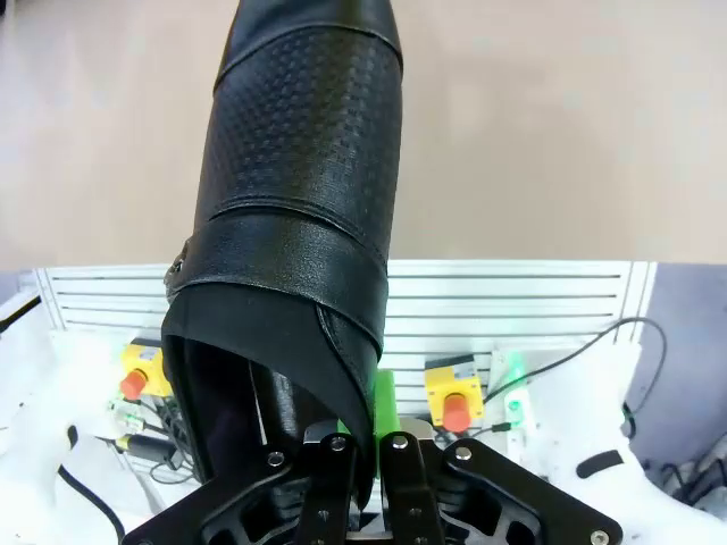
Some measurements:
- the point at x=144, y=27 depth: 300 millimeters.
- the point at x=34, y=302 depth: 807 millimeters.
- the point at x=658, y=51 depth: 257 millimeters.
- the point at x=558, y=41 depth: 273 millimeters.
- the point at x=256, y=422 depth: 137 millimeters.
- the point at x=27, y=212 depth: 400 millimeters.
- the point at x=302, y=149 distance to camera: 111 millimeters.
